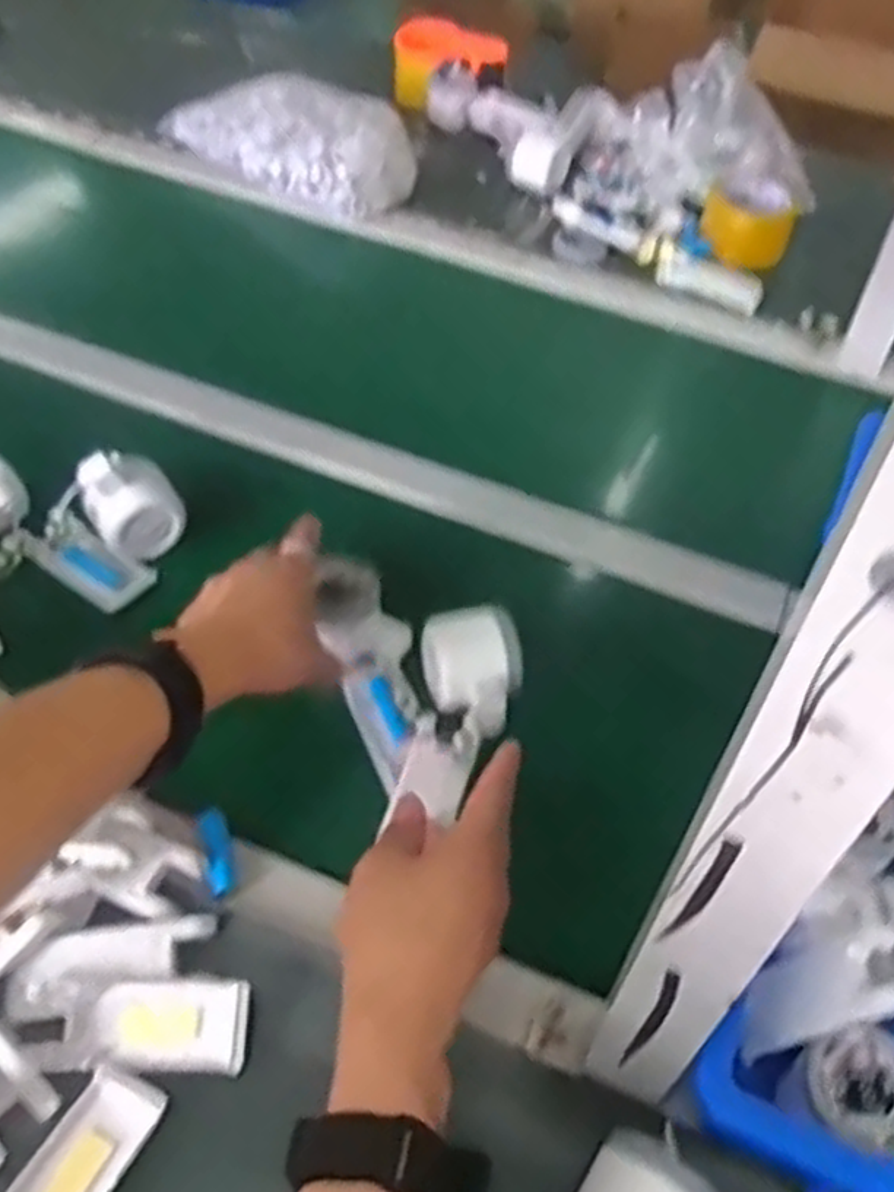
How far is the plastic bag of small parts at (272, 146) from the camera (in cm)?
108.6
